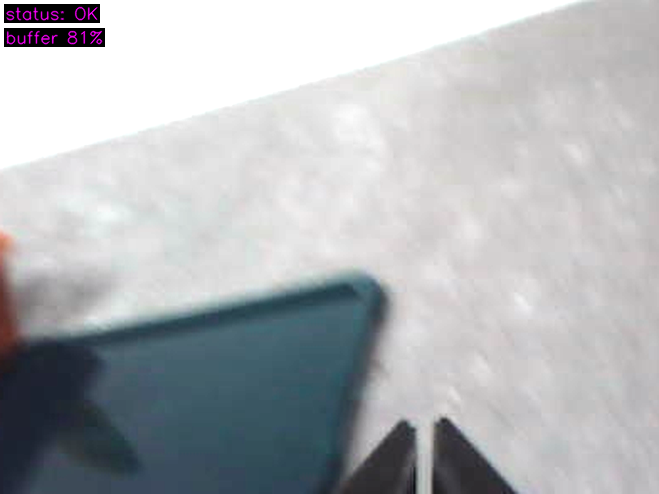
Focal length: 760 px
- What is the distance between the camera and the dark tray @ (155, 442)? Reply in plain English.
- The dark tray @ (155, 442) is at a depth of 14.8 in.
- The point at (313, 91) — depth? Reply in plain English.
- The point at (313, 91) sits 28.8 in from the camera.
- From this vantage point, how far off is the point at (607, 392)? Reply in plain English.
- The range from the camera to the point at (607, 392) is 11.3 in.
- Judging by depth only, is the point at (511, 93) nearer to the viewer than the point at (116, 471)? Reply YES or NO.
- NO
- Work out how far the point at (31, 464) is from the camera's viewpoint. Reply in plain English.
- In camera coordinates, the point at (31, 464) has a depth of 15.9 in.
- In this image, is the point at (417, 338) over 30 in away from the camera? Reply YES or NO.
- NO
